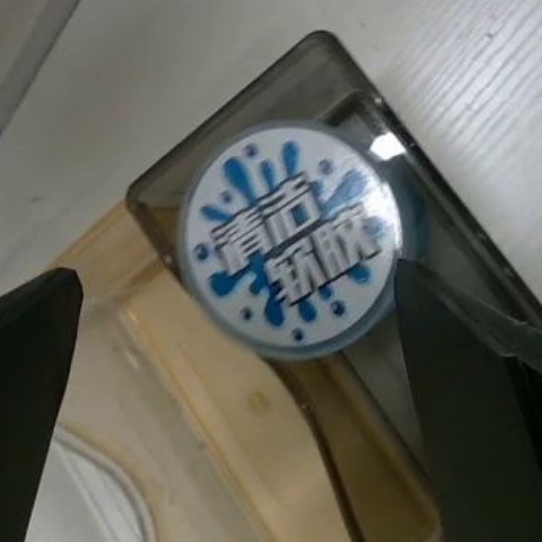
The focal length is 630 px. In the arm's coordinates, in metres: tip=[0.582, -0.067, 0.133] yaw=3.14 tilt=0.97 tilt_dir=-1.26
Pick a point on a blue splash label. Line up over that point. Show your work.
Blue splash label: pixel (292, 226)
Where the gripper would land: (267, 272)
Offset right in the picture ≈ 0.007 m
Offset up in the picture ≈ 0.012 m
Picture right, in the arm's axes = (cos(yaw), sin(yaw)) = (cos(3.14), sin(3.14)) = (-1.000, 0.002)
Picture up, in the arm's axes = (-sin(yaw), cos(yaw)) = (-0.002, -1.000)
Move = offset right * picture right + offset up * picture up = 0.007 * (-1.000, 0.002) + 0.012 * (-0.002, -1.000) = (-0.007, -0.012) m
Goal = tip + move = (0.582, -0.067) + (-0.007, -0.012) = (0.575, -0.079) m
Length of the move = sqrt((-0.007)^2 + (-0.012)^2) = 0.014 m
Already lined up (within 0.02 m)? 0.014 < 0.02, so yes
